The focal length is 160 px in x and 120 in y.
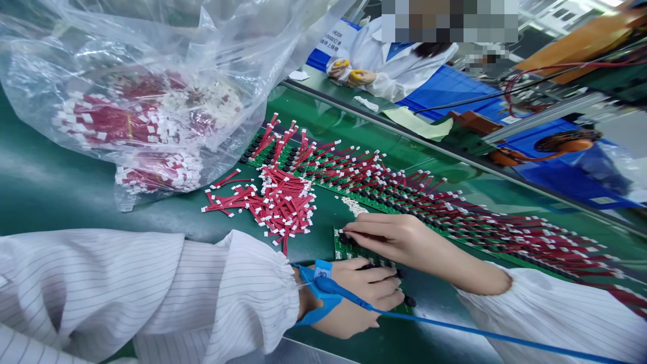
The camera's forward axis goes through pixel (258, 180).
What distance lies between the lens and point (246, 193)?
21.7cm

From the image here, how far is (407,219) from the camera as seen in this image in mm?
161

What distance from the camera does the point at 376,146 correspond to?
950 millimetres

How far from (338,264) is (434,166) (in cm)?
84.4

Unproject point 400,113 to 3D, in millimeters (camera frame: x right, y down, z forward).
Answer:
(599, -373, 671)

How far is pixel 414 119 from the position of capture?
663 mm

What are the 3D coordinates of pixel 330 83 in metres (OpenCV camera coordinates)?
(0.323, -0.578, 0.716)

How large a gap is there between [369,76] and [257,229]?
36.79 inches

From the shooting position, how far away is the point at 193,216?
19.5 cm

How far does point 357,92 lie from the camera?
0.737m

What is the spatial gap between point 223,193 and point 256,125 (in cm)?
14.7

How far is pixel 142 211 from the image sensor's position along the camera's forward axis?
187mm

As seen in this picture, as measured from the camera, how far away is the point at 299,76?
585mm

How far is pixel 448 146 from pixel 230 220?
2.812ft

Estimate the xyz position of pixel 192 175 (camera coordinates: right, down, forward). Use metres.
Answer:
(-0.072, -0.006, 0.172)

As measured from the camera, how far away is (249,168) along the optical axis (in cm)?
25.7
